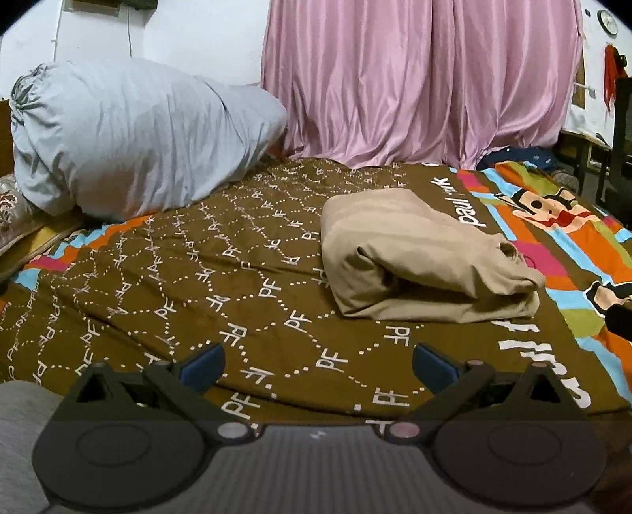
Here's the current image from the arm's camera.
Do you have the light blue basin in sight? Nope.
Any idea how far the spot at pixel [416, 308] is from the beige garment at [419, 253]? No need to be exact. I get 7 cm.
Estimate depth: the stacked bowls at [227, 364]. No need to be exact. I can't tell, because I don't see any stacked bowls.
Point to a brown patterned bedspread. [205, 269]
